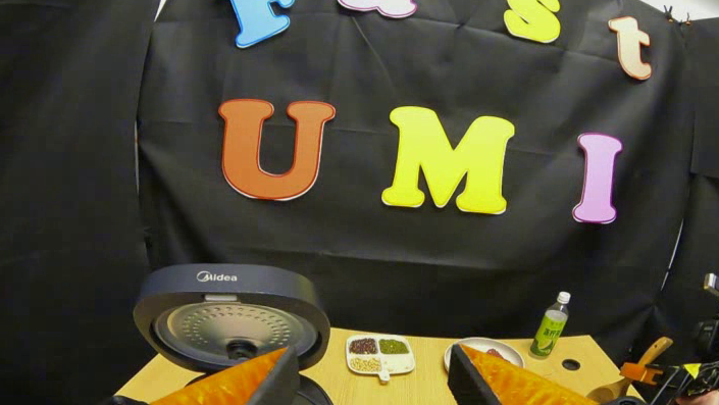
What depth does the camera see the point at (135, 142) at? (in mm) No need to be exact. Spell it out. Answer: Seven hundred forty-eight millimetres
What depth does the camera see the raised lid seen at (229, 315) at? (in mm) No need to be exact. Spell it out. Answer: Three hundred twelve millimetres
What depth does the camera see the point at (556, 144) at? (in mm) No need to be exact. Spell it out. Answer: Seven hundred forty-five millimetres
What depth does the camera see the point at (360, 82) at? (in mm) No need to be exact. Spell it out. Answer: Seven hundred eighty millimetres
What depth does the camera see the point at (377, 9) at? (in mm) No need to be exact. Spell it out. Answer: Seven hundred thirty-two millimetres
What depth does the camera see the point at (483, 194) at? (in mm) No need to be exact. Spell it out. Answer: Seven hundred ninety-three millimetres
What is the distance between the raised lid seen at (229, 315) and the point at (360, 82), measured point to point? (in mm) No need to be exact. Spell it out. Answer: Six hundred eighty-eight millimetres
Between the point at (135, 142) and the point at (377, 9), what's the distance? (in mm) No need to be exact. Spell it out. Answer: Seven hundred eighty-one millimetres
